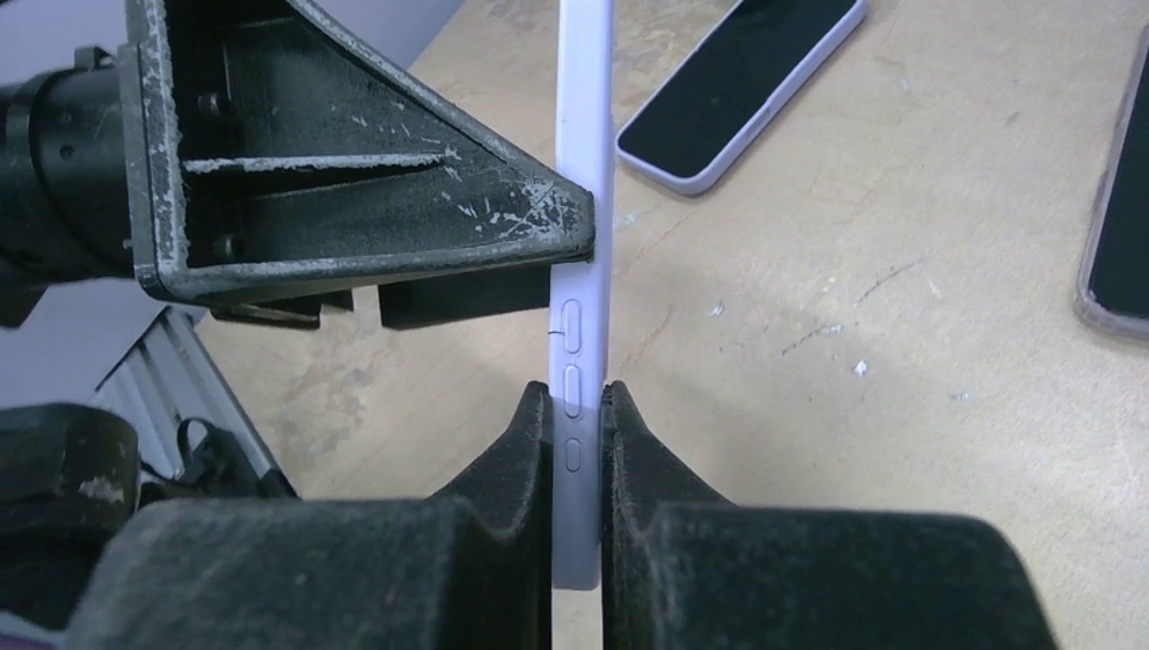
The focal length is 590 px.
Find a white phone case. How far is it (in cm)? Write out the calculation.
Location: (584, 125)
Opposite edges: (551, 293), (608, 295)
Apparent size = sqrt((608 - 551)^2 + (295 - 293)^2) = 57 px
Real size ≈ 1.2 cm
Distance = focal length * real size / apparent size = 590 * 1.2 / 57 = 12.4 cm
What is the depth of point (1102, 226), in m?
0.216
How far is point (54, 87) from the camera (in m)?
0.149
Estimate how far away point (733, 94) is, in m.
0.327
